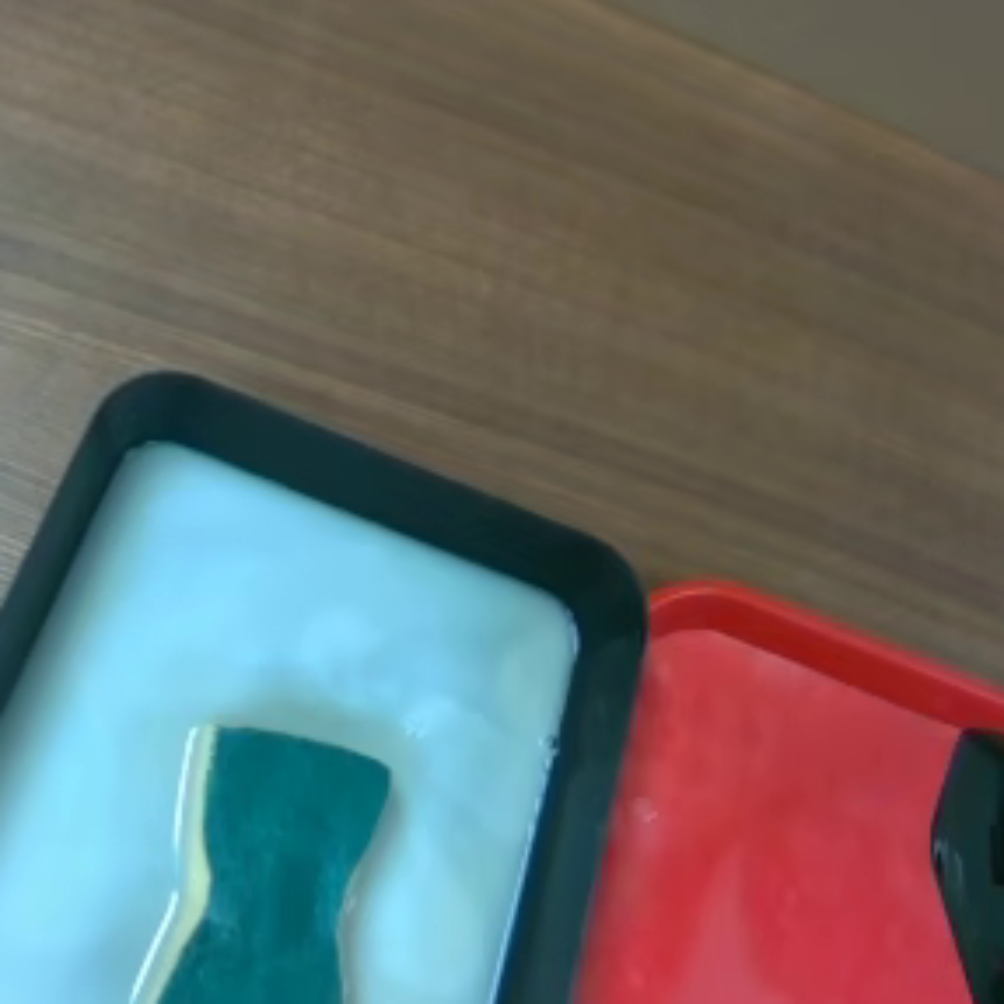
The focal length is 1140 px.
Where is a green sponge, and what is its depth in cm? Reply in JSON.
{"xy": [281, 792], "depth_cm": 32.5}
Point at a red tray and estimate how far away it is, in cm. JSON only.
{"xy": [771, 918], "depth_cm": 36.8}
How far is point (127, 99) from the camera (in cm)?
45.3
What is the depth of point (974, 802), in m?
0.090
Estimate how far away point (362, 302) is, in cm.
43.8
